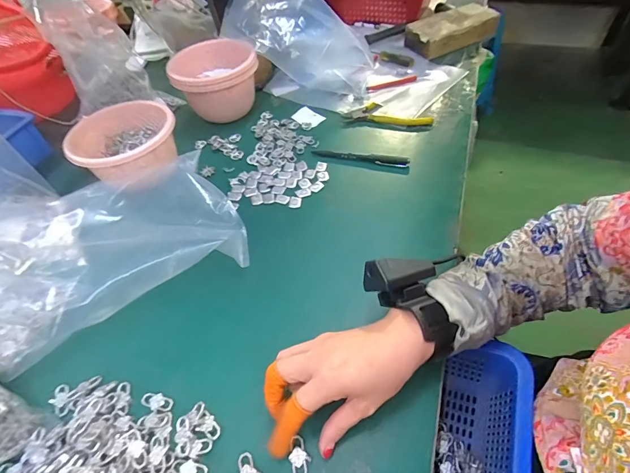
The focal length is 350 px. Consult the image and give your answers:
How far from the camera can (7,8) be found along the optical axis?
25.99 inches

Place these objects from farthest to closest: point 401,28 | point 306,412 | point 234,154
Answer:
1. point 401,28
2. point 234,154
3. point 306,412

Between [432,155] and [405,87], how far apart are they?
20.4 centimetres

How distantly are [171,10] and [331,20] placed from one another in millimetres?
424

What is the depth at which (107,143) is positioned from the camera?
1.831 ft

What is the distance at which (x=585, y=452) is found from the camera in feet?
0.756

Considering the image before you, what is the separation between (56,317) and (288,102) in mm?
514

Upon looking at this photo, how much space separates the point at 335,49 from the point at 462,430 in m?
0.660

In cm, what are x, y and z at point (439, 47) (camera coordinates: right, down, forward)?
(26.2, -40.0, 74.1)

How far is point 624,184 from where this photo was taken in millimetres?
1743

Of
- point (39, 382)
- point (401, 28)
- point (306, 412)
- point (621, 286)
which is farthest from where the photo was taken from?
point (401, 28)

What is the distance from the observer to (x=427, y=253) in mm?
490

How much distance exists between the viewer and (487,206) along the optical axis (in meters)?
1.622

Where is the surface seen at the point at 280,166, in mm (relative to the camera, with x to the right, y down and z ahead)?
(-55, -111, 554)

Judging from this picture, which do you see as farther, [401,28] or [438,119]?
[401,28]

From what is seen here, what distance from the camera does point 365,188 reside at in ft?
1.675

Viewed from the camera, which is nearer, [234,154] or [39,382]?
[39,382]

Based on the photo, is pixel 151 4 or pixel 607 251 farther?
pixel 151 4

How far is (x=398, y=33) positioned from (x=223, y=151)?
20.16 inches

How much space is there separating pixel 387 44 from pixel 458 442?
0.764 metres

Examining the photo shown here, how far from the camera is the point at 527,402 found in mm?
324

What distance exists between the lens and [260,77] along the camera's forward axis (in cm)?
75.1

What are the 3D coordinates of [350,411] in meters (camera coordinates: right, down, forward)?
(0.030, 0.143, 0.288)
